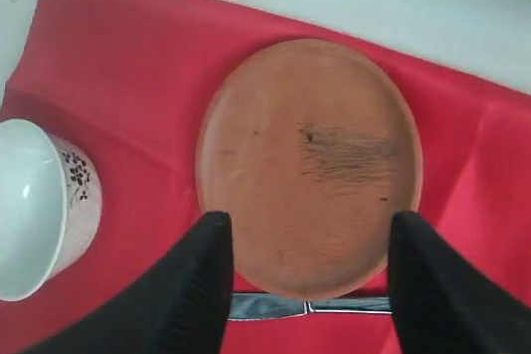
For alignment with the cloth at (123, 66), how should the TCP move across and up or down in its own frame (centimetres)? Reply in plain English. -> The alignment correction needed for the cloth at (123, 66) in the gripper frame is 14.0 centimetres left and 2.6 centimetres down.
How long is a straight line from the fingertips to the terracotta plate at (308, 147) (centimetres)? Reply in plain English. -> Roughly 17.0 centimetres.
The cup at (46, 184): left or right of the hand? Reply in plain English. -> I'm going with left.
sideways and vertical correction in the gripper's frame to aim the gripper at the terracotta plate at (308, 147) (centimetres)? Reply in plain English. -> It's 0.1 centimetres right and 4.8 centimetres down in the gripper's frame.
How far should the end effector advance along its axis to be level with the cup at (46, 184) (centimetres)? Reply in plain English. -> That'd be 25.8 centimetres.
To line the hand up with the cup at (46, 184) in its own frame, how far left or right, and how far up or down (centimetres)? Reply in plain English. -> To center the cup at (46, 184) on the tool axis, the gripper moves 21.2 centimetres left and 12.3 centimetres down.
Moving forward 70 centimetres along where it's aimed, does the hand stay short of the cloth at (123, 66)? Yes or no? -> No
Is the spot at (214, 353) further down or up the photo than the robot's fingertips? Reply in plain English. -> The spot at (214, 353) is further down in the photo.
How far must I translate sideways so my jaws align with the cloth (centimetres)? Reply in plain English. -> I'd say 14.0 centimetres left.
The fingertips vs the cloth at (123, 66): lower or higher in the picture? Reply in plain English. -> In the picture, the fingertips appear lower than the cloth at (123, 66).
